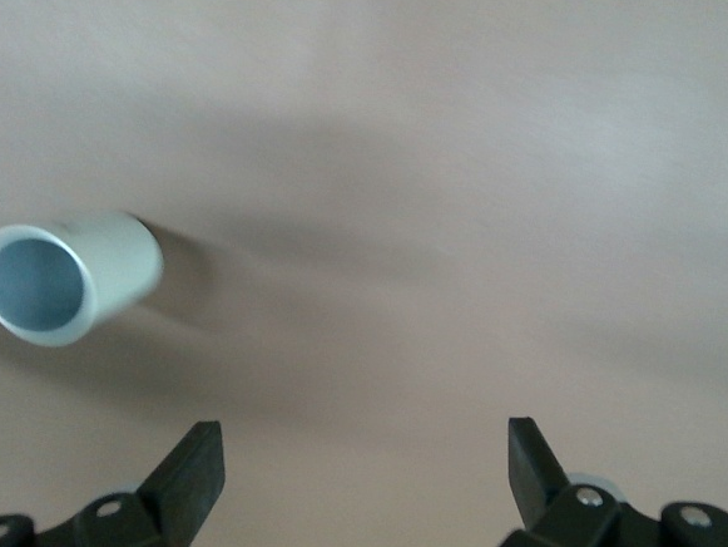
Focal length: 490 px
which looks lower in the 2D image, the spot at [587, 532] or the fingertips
The spot at [587, 532] is lower in the 2D image.
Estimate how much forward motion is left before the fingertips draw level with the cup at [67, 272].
21.0 centimeters from the fingertips.
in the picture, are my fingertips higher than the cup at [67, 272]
No.
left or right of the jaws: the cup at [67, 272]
Left, no doubt.
